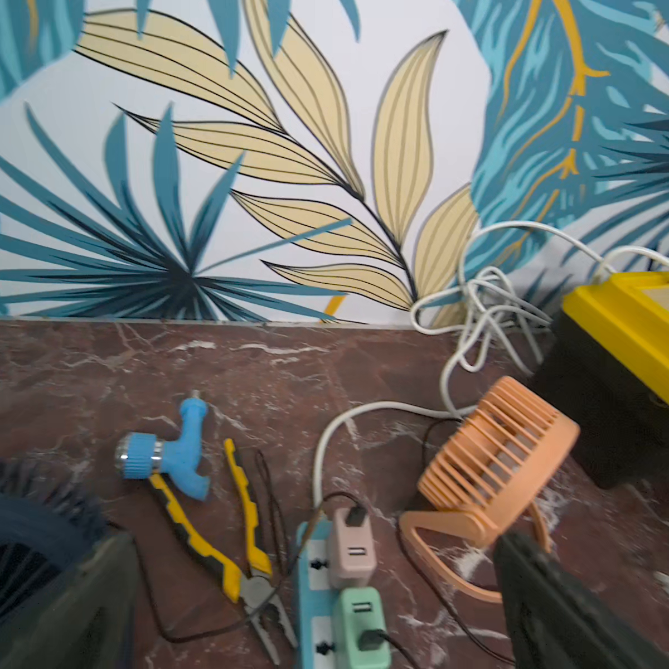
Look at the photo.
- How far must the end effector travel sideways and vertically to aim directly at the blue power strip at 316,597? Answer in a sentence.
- Move 0.003m right and 0.200m down to align with the blue power strip at 316,597.
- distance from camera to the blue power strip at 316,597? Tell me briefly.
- Approximately 0.276m.
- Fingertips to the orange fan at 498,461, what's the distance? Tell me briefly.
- Looks like 0.228m.
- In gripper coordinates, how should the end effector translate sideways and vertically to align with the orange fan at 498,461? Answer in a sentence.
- The sideways and vertical offset from the gripper's axis to the orange fan at 498,461 is 0.136m right and 0.114m down.
